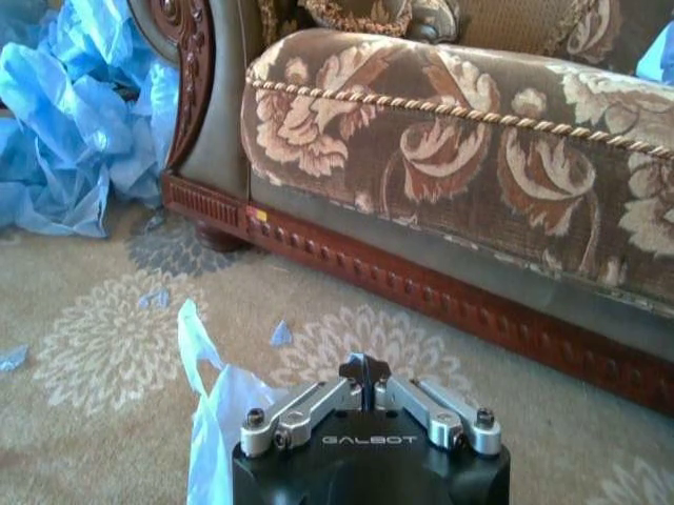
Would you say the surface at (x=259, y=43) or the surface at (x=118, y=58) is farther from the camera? the surface at (x=118, y=58)
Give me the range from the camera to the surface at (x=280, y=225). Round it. about 81 cm
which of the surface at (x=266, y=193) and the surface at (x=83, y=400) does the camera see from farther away the surface at (x=266, y=193)
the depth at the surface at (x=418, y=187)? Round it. about 58 cm
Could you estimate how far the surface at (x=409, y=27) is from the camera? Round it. about 93 cm
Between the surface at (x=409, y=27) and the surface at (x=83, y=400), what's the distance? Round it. about 99 cm
